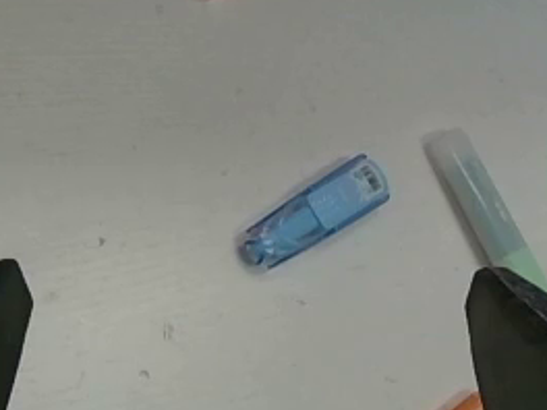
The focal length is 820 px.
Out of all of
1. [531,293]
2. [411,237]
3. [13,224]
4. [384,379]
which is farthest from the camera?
[411,237]

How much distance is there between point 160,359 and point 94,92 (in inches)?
4.61

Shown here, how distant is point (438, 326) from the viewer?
1.318 ft

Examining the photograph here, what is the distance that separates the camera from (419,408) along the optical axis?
15.00 inches

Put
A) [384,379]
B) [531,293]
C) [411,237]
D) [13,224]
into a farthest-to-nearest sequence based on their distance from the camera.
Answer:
[411,237] → [384,379] → [13,224] → [531,293]

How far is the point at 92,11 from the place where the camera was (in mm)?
362

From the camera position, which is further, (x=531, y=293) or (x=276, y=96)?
(x=276, y=96)

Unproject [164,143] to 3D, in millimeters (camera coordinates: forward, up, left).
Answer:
(359, 27, 48)

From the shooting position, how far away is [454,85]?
46.2cm

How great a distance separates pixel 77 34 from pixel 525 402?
28.6 centimetres

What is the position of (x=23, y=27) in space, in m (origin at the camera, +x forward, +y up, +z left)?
(0.343, 0.075, 0.106)

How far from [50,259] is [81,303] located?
0.021m

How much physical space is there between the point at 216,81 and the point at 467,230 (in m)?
0.155

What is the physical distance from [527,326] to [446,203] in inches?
12.57

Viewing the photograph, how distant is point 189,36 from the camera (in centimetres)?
38.3

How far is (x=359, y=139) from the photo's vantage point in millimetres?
415

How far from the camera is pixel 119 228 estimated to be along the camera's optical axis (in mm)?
336

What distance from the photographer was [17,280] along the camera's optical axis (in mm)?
147

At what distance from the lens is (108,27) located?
14.31 inches

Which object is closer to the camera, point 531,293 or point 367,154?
point 531,293

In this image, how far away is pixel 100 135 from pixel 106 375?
10.0cm

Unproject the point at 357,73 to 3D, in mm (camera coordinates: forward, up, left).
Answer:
(428, 69, -44)
